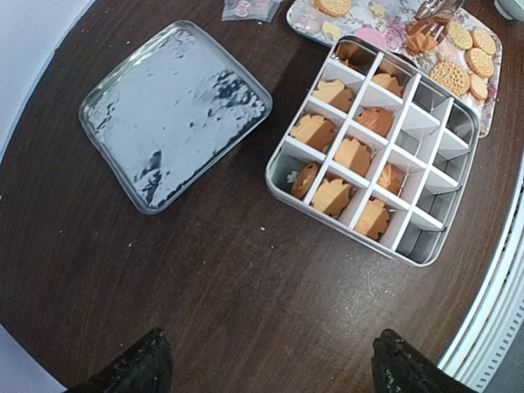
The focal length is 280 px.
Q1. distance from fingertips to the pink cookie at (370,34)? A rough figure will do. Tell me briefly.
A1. Around 346 millimeters to the pink cookie at (370,34).

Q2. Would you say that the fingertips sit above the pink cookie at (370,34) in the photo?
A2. No.

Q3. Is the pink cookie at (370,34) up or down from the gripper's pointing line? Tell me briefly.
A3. Move up.

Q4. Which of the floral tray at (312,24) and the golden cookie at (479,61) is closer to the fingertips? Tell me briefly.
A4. The floral tray is the nearer one.

